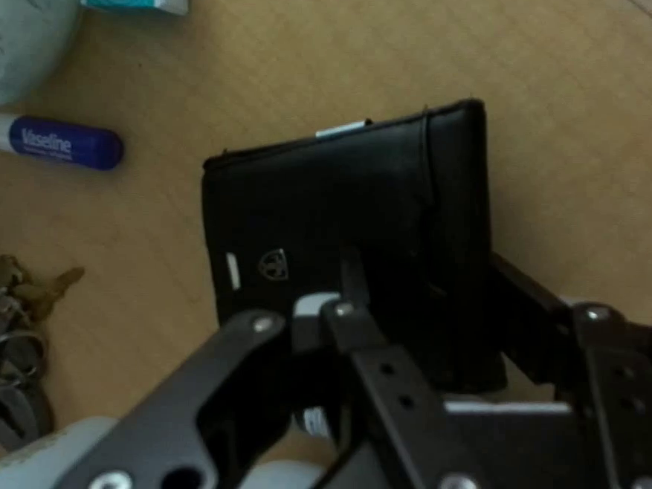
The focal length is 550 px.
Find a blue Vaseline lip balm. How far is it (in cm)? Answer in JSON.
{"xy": [52, 140], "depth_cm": 23.7}
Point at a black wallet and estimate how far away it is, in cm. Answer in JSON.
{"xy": [372, 190], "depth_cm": 15.8}
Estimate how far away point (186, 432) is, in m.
0.087
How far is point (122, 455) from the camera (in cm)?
8.3
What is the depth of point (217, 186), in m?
0.186
